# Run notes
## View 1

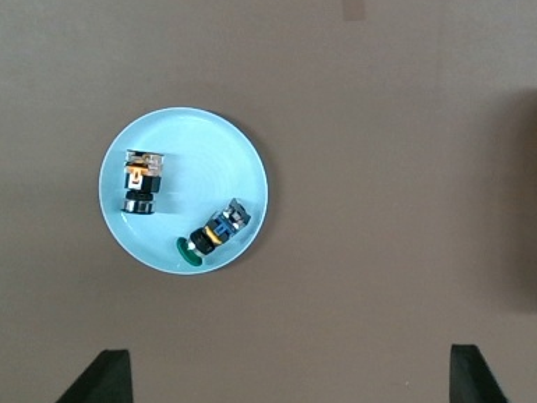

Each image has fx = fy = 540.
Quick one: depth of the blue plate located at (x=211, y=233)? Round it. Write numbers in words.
fifty-nine centimetres
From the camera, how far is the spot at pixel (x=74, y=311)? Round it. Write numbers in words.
sixty-seven centimetres
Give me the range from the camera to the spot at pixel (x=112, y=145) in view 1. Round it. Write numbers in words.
sixty centimetres
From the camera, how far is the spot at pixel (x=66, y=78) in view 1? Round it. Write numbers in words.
sixty-one centimetres
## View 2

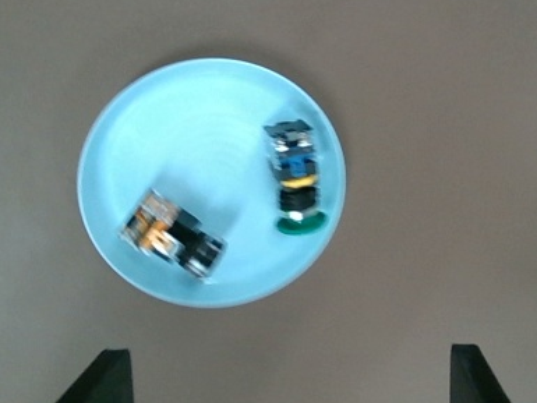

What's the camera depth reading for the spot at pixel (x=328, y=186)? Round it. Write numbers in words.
forty-one centimetres
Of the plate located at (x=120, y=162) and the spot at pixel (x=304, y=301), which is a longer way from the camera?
the spot at pixel (x=304, y=301)
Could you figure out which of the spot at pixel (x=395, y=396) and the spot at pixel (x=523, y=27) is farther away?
the spot at pixel (x=395, y=396)
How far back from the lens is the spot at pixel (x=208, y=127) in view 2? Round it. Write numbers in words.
thirty-nine centimetres
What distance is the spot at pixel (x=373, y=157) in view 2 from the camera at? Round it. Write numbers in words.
forty-two centimetres
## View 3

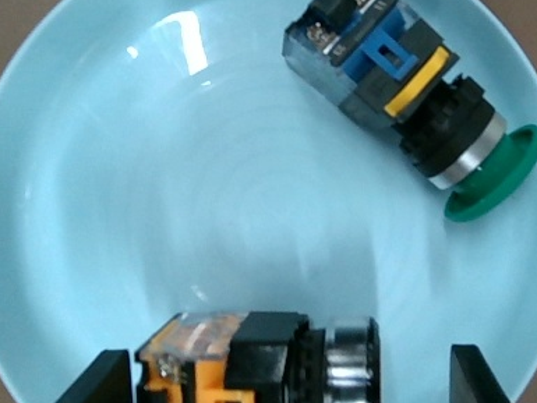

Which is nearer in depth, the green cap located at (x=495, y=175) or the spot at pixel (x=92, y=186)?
the green cap located at (x=495, y=175)
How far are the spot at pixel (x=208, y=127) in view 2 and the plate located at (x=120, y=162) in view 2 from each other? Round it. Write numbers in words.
seven centimetres
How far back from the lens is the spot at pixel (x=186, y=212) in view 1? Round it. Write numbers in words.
sixty-three centimetres
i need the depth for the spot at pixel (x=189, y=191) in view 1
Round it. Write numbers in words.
sixty-two centimetres
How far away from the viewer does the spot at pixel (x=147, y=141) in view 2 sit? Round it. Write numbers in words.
thirty-nine centimetres
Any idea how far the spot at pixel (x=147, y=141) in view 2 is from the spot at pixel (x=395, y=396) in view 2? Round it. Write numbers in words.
thirty-two centimetres
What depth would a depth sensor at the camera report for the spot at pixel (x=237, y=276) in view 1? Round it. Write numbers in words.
sixty-three centimetres
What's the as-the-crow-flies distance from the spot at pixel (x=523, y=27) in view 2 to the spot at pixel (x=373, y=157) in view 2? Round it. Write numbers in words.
sixteen centimetres
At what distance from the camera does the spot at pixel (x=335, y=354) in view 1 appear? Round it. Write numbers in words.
sixty-four centimetres
